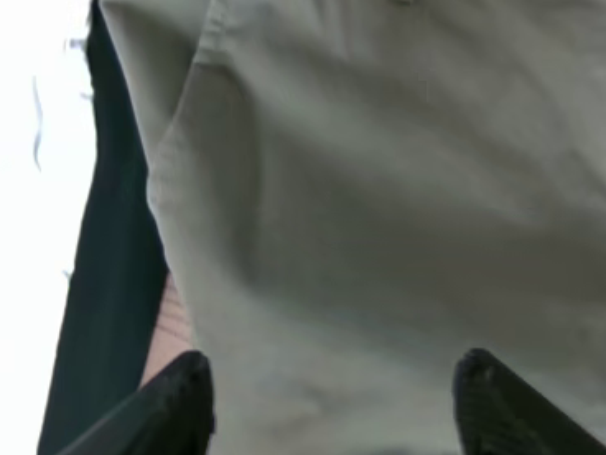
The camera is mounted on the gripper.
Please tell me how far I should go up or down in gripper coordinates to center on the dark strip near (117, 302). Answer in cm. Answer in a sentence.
The gripper should go 8.3cm down.
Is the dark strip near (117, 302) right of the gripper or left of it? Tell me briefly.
Looks like left.
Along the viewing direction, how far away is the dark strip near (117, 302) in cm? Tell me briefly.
About 24.6cm from the camera.
